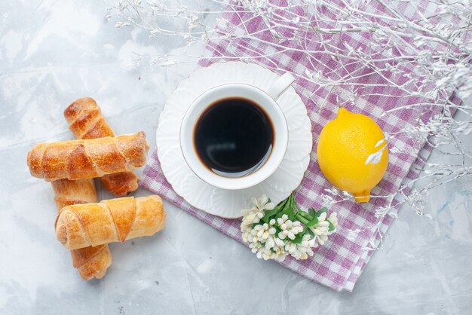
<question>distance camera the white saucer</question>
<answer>Around 73.3 cm.</answer>
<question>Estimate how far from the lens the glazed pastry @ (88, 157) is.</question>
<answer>That's 72.5 cm.</answer>
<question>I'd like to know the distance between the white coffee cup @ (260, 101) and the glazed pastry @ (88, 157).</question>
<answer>17.0 cm</answer>
